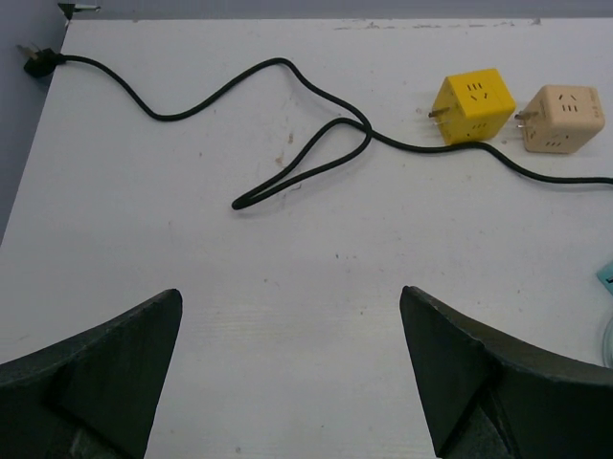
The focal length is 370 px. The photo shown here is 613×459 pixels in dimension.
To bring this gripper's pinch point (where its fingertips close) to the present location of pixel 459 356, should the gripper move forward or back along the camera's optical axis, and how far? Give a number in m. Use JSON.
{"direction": "back", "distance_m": 0.052}

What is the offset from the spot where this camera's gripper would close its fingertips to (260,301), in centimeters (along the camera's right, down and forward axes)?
(-4.4, 4.5, 22.4)

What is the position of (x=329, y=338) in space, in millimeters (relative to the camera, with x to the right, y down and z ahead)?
(17, 102, 360)

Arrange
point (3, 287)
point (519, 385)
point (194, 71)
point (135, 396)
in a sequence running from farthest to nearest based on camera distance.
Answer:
point (194, 71), point (3, 287), point (135, 396), point (519, 385)

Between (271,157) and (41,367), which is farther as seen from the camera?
(271,157)

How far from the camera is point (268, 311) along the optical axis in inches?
14.54

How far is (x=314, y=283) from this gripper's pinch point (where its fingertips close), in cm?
23.3

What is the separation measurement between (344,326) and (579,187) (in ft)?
1.03

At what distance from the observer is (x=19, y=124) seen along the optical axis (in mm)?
462

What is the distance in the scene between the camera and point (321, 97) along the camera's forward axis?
0.47 metres

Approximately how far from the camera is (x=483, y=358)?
83 millimetres

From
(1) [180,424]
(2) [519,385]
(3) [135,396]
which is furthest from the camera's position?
(1) [180,424]

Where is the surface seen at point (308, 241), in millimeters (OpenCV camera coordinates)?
(-4, 9, 396)

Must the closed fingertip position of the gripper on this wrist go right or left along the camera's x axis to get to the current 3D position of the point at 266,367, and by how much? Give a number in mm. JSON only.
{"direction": "left", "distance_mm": 35}

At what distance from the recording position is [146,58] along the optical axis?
0.49 meters

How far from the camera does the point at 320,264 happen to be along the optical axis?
0.39 meters

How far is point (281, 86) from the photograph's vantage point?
0.47 metres

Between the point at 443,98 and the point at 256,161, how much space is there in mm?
226

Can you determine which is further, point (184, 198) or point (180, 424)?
point (184, 198)

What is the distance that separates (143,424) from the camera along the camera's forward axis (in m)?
0.11

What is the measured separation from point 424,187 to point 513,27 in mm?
296

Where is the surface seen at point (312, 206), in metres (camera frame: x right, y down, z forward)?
(0.000, -0.029, 0.411)

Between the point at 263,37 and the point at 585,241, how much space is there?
0.47m

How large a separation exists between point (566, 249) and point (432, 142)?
0.19 metres

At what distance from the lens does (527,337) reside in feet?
1.18

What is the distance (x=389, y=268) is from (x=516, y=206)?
0.16 m
